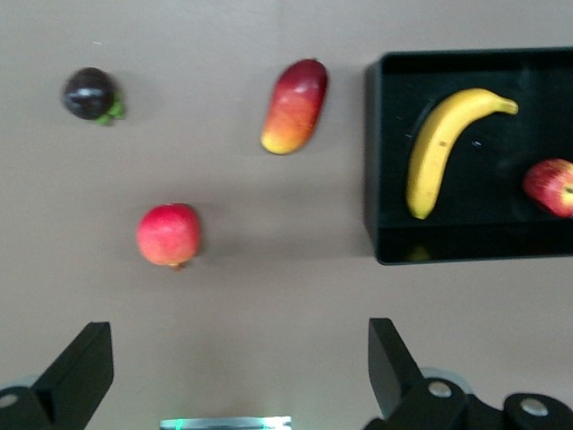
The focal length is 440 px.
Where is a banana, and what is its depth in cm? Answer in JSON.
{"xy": [470, 104], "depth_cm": 53.1}
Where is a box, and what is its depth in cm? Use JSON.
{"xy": [566, 90], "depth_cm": 56.6}
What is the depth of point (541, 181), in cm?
54.1
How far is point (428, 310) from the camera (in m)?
0.626
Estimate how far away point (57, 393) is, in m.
0.114
